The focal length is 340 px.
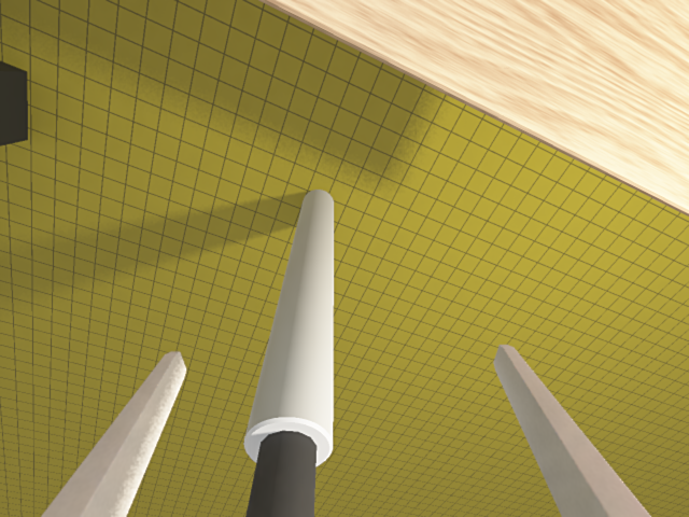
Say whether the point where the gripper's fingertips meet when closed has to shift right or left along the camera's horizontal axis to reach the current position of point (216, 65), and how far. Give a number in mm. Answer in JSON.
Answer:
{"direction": "left", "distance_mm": 302}

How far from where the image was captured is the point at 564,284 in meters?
1.138

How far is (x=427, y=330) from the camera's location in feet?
3.991

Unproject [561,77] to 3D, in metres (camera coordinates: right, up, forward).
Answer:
(0.133, 0.111, 0.208)

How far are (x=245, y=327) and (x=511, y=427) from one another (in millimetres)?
1227

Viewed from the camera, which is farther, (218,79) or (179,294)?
(179,294)

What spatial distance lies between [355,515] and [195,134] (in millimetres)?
1990

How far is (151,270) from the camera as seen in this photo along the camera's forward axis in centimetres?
107.1

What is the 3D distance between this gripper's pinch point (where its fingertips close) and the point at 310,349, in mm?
331

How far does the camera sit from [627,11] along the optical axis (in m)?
0.193

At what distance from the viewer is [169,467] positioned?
1.573m

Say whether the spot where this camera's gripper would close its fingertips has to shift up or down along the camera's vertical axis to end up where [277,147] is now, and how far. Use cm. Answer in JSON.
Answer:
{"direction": "up", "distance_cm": 32.2}

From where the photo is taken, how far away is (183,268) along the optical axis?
1.071 m

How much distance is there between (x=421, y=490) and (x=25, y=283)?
1892mm

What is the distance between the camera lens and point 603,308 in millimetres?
1190

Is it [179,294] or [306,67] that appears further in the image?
[179,294]

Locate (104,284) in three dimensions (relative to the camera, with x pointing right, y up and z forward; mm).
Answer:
(-769, -85, 1092)

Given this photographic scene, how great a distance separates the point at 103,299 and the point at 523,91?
1304 millimetres

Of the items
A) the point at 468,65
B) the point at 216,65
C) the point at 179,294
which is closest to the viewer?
the point at 468,65

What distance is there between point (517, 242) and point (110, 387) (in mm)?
1562

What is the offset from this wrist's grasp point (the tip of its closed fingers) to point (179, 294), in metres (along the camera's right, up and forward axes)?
(-0.542, -0.092, 1.025)

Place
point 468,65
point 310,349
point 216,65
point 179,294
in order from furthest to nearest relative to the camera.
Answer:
point 179,294, point 216,65, point 310,349, point 468,65

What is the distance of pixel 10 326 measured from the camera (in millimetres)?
1162

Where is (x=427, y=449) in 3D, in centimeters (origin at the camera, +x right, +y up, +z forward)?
(38.2, -87.5, 155.7)

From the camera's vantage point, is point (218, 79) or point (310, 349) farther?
point (218, 79)

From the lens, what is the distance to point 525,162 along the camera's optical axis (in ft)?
3.076

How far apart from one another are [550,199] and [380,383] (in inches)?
34.73
